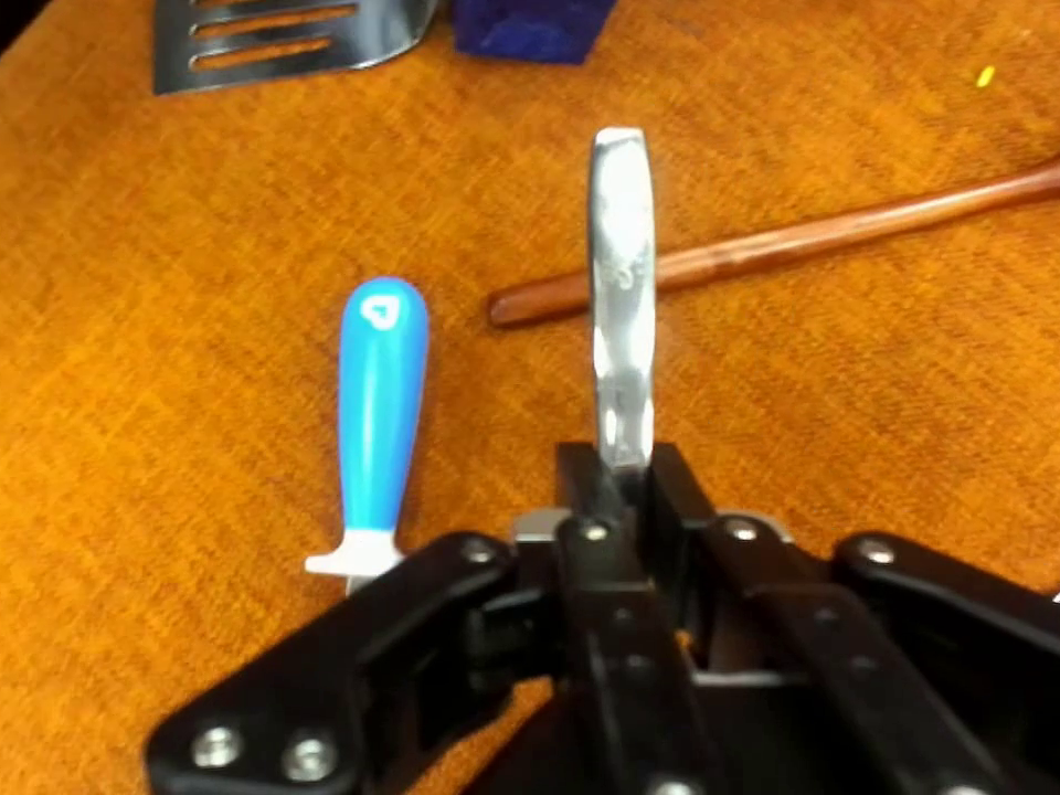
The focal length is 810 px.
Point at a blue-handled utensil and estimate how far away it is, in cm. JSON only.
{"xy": [381, 409], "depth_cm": 21.2}
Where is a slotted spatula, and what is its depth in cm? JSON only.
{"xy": [289, 40], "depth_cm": 25.5}
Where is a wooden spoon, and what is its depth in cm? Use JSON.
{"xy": [811, 237], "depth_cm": 21.9}
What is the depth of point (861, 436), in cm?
21.5
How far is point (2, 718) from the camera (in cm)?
22.3
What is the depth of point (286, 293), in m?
0.240
